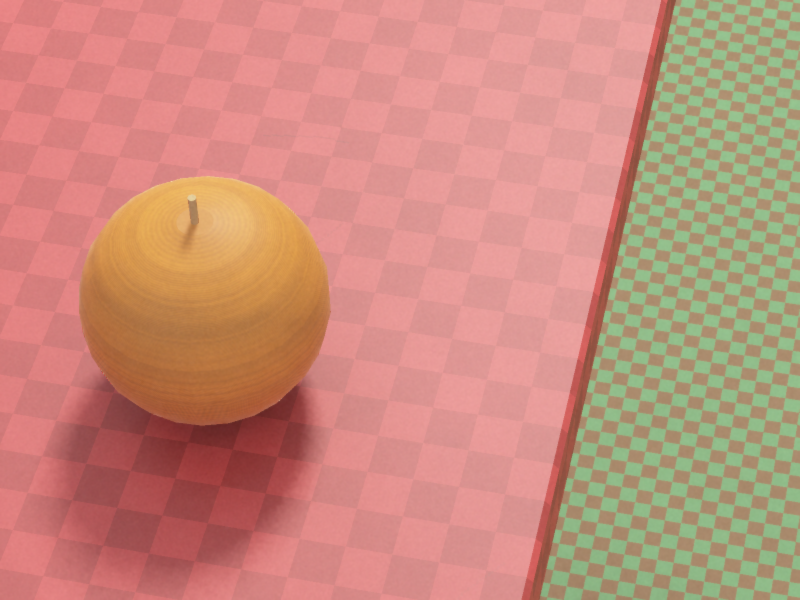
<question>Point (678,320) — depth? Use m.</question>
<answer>1.88 metres</answer>
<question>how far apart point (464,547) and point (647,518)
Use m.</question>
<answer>1.03 metres</answer>
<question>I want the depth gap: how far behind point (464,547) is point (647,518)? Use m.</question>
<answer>1.01 metres</answer>
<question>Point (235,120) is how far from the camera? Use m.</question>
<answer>0.87 metres</answer>
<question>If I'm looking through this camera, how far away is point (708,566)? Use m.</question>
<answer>1.73 metres</answer>
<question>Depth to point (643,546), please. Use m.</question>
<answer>1.75 metres</answer>
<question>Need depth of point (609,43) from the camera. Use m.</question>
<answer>0.89 metres</answer>
